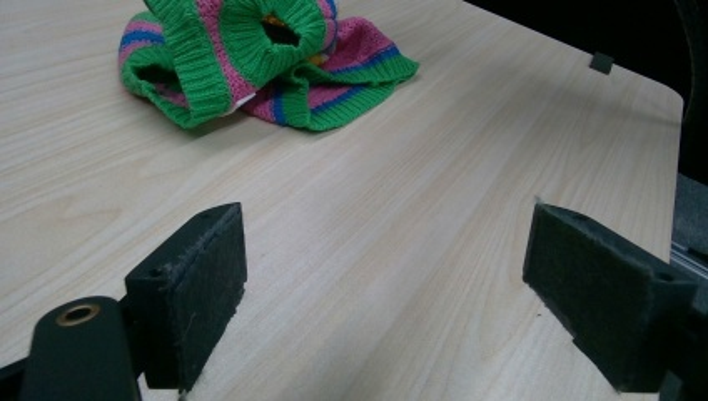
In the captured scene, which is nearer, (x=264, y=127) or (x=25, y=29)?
(x=264, y=127)

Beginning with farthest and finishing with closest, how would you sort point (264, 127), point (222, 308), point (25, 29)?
point (25, 29) > point (264, 127) > point (222, 308)

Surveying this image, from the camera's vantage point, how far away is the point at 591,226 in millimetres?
79

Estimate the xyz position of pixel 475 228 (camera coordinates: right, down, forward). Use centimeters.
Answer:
(6.7, 1.6, 19.8)

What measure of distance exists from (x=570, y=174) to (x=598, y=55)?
22.9cm

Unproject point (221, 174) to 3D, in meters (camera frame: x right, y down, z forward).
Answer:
(-0.070, -0.014, 0.194)

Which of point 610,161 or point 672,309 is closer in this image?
point 672,309

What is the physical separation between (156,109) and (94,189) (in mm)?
67

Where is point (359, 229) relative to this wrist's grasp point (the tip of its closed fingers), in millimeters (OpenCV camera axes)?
(-7, 9, 72)

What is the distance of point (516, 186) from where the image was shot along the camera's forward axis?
0.228 metres

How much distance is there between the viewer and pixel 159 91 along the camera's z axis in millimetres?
217

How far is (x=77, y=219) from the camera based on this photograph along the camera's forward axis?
16.2 cm

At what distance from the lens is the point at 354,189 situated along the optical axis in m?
0.203

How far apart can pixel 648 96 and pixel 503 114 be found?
0.188 meters

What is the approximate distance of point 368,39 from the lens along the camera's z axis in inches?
10.88

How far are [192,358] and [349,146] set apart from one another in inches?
6.79

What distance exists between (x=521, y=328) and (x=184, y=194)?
17.3 centimetres

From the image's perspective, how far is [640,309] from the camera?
6.3cm

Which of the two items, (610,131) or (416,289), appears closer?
(416,289)

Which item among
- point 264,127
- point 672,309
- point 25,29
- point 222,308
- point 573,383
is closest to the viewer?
point 672,309

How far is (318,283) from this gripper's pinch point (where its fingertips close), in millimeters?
63

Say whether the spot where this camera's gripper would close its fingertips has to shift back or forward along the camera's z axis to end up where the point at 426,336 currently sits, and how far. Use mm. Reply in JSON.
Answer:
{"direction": "forward", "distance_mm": 40}

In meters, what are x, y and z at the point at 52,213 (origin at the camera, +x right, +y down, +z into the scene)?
(-0.136, 0.006, 0.162)

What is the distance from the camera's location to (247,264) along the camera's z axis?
0.531 feet

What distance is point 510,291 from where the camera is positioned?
0.174m

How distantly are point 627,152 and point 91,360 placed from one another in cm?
34.1

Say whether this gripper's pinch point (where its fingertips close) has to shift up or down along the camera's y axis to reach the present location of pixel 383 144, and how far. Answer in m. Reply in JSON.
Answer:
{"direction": "up", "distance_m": 0.042}
